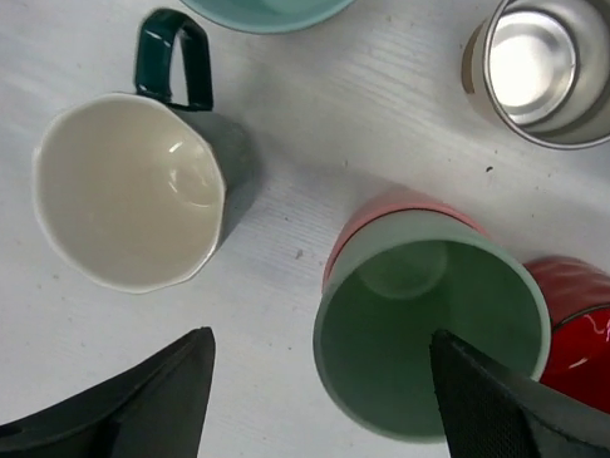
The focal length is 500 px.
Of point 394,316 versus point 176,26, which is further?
point 394,316

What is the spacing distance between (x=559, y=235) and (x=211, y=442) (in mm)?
285

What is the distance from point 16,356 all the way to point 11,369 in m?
0.013

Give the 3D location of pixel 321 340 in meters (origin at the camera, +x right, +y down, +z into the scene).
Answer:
(0.006, 0.038, 0.167)

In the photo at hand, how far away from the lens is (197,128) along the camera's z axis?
0.205 metres

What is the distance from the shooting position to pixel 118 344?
1.159 feet

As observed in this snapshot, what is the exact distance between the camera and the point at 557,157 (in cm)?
28.8

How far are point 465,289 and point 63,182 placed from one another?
0.190 metres

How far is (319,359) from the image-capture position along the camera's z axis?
166mm

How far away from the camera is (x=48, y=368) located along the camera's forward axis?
36.5 centimetres

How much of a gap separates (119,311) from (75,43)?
0.175m

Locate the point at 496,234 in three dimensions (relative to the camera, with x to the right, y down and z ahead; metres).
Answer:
(0.119, 0.003, 0.303)

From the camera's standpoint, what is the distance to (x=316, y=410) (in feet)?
1.148

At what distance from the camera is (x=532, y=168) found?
291 millimetres

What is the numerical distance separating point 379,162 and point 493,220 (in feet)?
0.261

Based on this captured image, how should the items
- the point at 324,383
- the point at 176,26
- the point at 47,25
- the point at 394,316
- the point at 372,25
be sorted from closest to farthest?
the point at 324,383 < the point at 176,26 < the point at 394,316 < the point at 372,25 < the point at 47,25

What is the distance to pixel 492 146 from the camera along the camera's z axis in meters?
0.291

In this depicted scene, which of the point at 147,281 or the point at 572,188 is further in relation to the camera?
the point at 572,188

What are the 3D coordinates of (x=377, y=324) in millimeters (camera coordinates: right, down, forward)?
(36, 47, 242)

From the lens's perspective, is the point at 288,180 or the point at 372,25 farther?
the point at 288,180

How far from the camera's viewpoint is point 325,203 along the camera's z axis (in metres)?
0.311

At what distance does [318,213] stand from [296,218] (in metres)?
0.014

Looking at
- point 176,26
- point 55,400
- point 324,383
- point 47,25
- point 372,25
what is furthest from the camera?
point 55,400
